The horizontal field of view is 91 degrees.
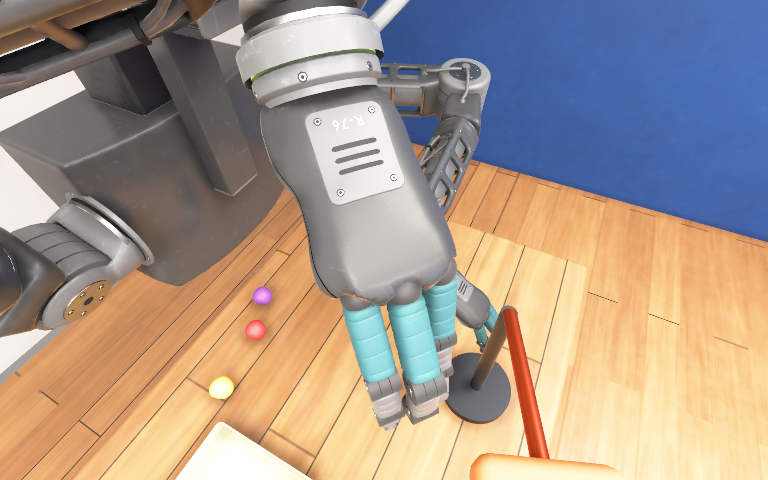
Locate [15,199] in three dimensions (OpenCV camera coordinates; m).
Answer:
(-1.427, -0.157, 1.456)

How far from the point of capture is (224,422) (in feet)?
2.199

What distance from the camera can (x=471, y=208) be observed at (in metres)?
2.203

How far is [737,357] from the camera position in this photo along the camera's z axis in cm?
159.1

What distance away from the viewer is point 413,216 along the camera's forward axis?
0.533 feet

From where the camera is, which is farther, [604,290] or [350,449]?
[604,290]

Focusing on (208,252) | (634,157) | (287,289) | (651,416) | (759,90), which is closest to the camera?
(208,252)

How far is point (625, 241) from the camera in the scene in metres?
2.015

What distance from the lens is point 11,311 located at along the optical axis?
370 mm

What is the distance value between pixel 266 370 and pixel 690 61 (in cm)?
206.3

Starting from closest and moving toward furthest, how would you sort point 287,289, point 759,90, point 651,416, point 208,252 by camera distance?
point 208,252
point 287,289
point 651,416
point 759,90

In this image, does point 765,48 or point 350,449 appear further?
point 765,48

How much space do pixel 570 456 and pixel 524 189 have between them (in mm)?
1450

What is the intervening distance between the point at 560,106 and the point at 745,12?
2.410 feet

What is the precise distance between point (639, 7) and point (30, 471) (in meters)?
2.992

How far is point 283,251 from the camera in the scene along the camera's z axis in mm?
924

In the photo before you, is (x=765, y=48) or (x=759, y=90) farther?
(x=759, y=90)

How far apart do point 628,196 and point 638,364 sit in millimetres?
1034

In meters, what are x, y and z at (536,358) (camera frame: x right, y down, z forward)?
(0.298, 0.231, 0.734)

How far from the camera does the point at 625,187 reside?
2144 millimetres

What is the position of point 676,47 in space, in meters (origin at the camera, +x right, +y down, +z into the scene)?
(1.255, -0.826, 1.613)

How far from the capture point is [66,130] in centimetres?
46.0

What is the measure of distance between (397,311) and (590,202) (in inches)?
94.29
